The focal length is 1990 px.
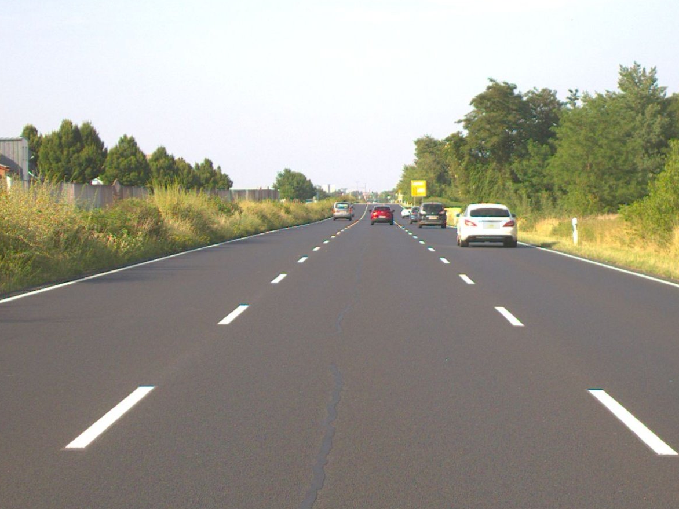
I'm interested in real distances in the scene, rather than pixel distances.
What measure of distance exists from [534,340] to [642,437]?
8.34 metres

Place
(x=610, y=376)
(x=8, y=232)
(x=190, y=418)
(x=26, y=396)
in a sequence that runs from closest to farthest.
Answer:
(x=190, y=418), (x=26, y=396), (x=610, y=376), (x=8, y=232)

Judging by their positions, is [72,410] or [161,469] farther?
[72,410]

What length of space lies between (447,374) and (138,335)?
532cm

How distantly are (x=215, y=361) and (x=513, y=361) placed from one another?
8.98ft

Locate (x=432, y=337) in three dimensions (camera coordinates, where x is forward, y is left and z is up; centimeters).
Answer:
(2103, -99, -88)

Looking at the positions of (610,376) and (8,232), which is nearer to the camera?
(610,376)

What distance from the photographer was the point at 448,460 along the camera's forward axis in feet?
37.5

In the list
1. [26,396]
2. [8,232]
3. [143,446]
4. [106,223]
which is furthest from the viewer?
[106,223]

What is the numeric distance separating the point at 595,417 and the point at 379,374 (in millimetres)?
3401

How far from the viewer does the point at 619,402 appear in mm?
14616

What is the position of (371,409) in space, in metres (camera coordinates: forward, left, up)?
(14.04, -0.22, -1.09)

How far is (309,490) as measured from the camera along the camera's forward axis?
33.5ft

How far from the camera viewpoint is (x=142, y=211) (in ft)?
175

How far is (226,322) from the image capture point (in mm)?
23442

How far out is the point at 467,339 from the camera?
20679 millimetres

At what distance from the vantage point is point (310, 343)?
65.9 ft

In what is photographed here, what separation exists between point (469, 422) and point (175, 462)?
278 cm

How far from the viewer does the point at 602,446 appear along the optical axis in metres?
12.1

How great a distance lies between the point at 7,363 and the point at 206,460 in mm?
6744

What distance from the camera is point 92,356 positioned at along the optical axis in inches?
733

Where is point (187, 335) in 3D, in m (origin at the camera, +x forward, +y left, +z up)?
(21.29, 1.62, -0.86)
